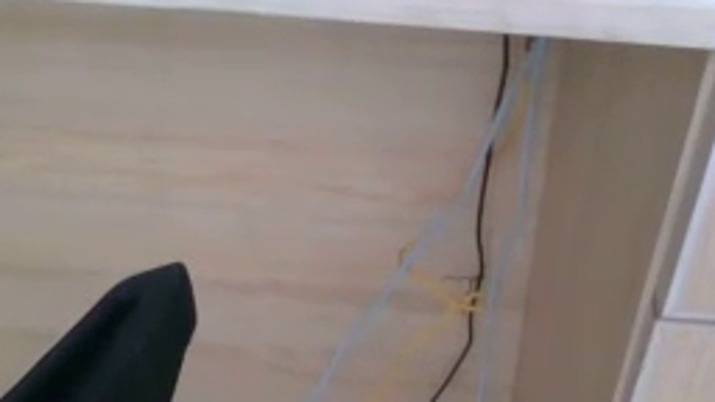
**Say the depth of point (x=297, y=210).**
approximately 103.5 centimeters

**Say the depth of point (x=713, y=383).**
approximately 41.2 centimeters

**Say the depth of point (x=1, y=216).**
approximately 110.5 centimeters

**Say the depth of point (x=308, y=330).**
approximately 115.5 centimeters

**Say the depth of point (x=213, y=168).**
approximately 101.9 centimeters

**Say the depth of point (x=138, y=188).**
approximately 105.2 centimeters

